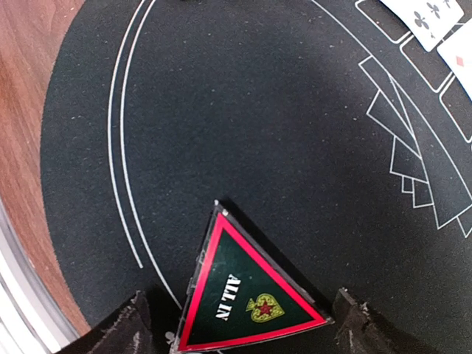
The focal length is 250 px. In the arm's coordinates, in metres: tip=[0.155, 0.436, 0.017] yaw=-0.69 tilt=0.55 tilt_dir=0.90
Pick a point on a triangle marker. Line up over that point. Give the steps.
Triangle marker: at (245, 302)
Spot straight below the gripper: (243, 308)
Gap right in the picture ≈ 0.001 m
Gap up in the picture ≈ 0.007 m
Picture right, in the arm's axes = (cos(yaw), sin(yaw)) = (cos(-0.69), sin(-0.69)) = (0.771, -0.637)
Picture up, in the arm's axes = (-sin(yaw), cos(yaw)) = (0.637, 0.771)
Move = gap right · picture right + gap up · picture up = 0.001 · (0.771, -0.637) + 0.007 · (0.637, 0.771) = (0.005, 0.005) m
Goal = tip + move = (0.155, 0.436) + (0.005, 0.005) = (0.160, 0.441) m
Distance to move = √(0.005² + 0.005²) = 0.007 m
Lined up to begin with (within 0.02 m)? 0.007 < 0.02, so yes
